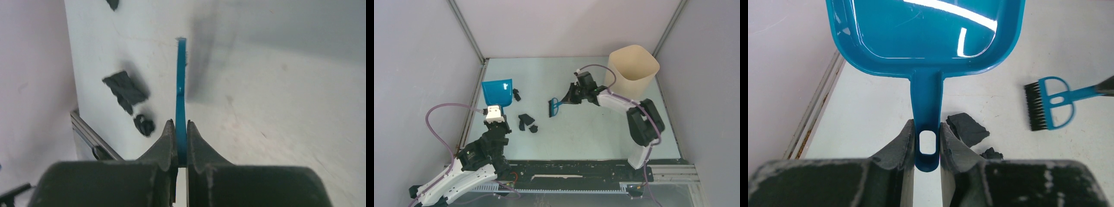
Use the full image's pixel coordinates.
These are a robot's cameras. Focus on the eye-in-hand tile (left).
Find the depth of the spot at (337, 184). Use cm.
~17.3 cm

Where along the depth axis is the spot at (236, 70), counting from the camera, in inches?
~8.3 in

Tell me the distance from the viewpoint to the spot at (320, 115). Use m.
~0.167 m

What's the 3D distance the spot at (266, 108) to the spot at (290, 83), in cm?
~3.6 cm

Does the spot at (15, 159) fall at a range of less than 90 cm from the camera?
Yes

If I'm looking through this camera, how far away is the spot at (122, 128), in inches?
~17.1 in

